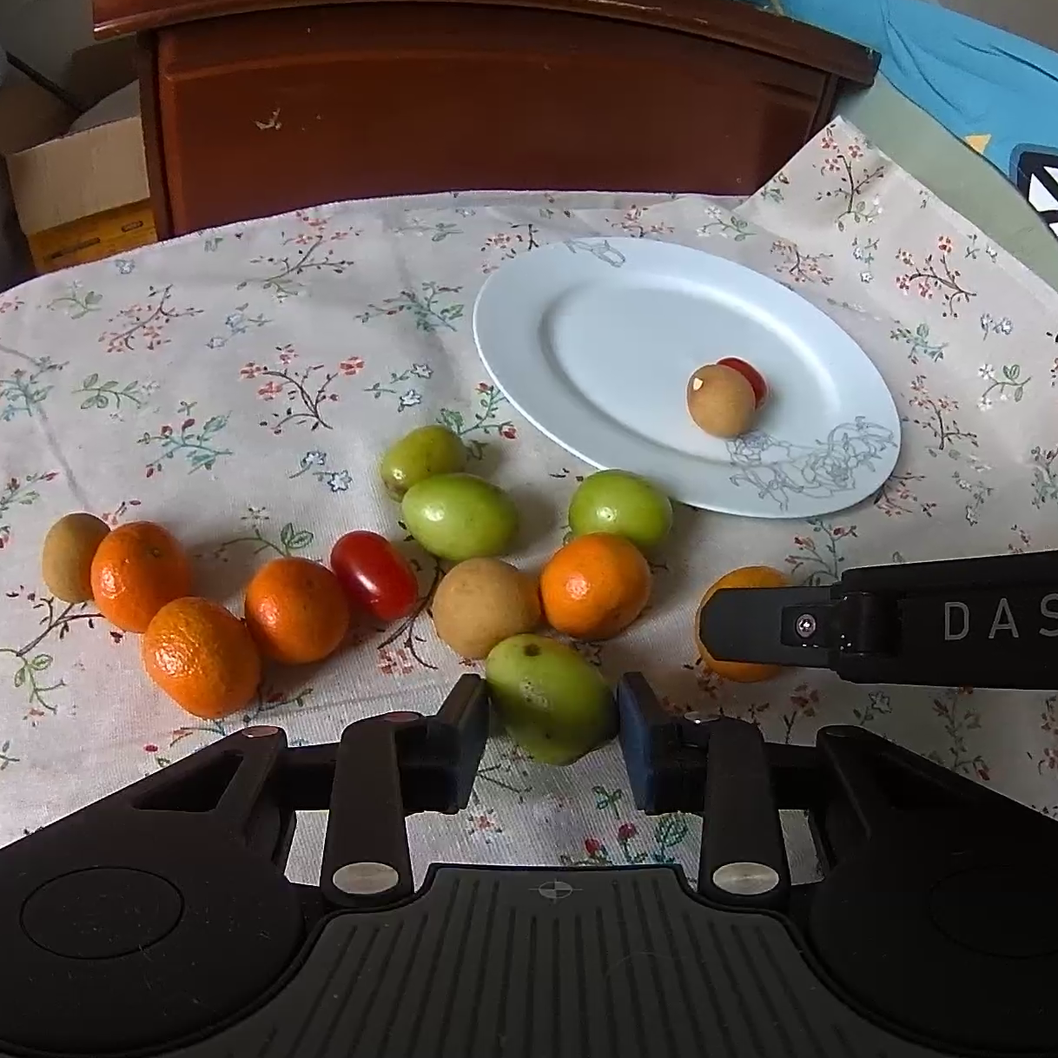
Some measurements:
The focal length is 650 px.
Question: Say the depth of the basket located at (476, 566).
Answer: No basket in view.

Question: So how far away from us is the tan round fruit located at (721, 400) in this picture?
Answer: ~0.243 meters.

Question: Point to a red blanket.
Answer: Not in view.

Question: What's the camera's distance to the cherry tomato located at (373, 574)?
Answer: ~0.179 meters.

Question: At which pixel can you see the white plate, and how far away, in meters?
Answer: (599, 343), 0.287 meters

